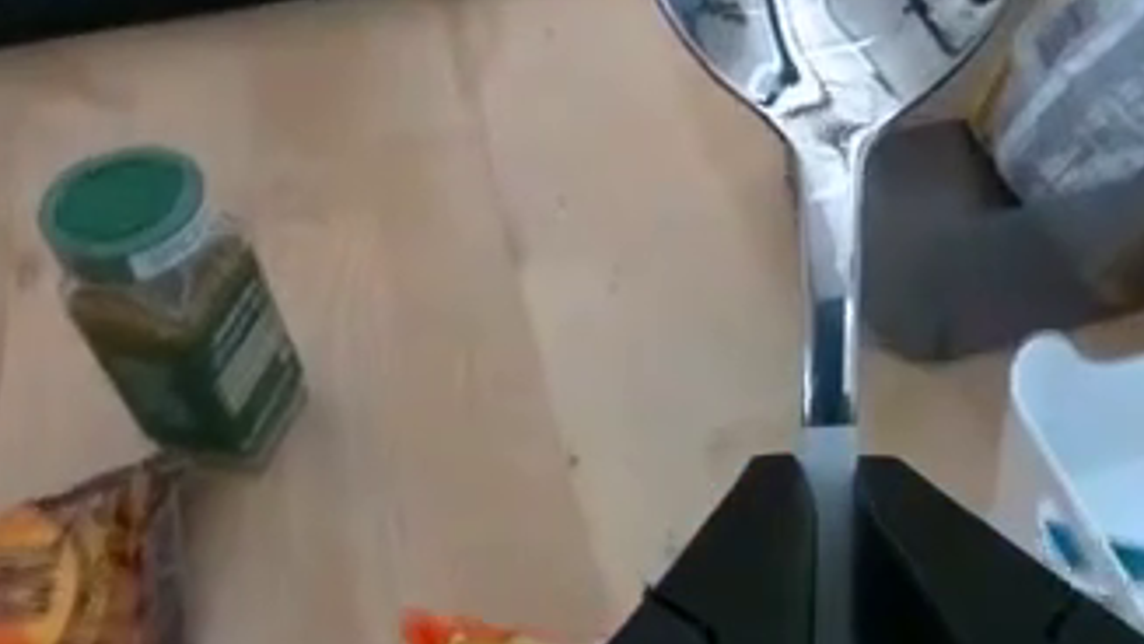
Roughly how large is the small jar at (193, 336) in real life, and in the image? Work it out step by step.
Actual size ≈ 11.1 cm
Opposite edges: (87, 160), (266, 457)
Size in the image = √((266 − 87)² + (457 − 160)²) = 347 px
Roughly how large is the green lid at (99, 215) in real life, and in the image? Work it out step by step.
Actual size ≈ 4.3 cm
Opposite edges: (40, 215), (197, 215)
Size in the image = 197 − 40 = 157 px
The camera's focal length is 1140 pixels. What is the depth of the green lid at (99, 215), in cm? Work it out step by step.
Depth = focal length × actual size / size in the image = 1140 × 4.3 / 157 = 31.2 cm
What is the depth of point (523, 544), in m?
0.362
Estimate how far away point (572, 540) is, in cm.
36.4
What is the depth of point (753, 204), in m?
0.465
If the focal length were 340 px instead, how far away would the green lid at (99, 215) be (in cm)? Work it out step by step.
Depth = focal length × actual size / size in the image = 340 × 4.3 / 157 = 9.3 cm
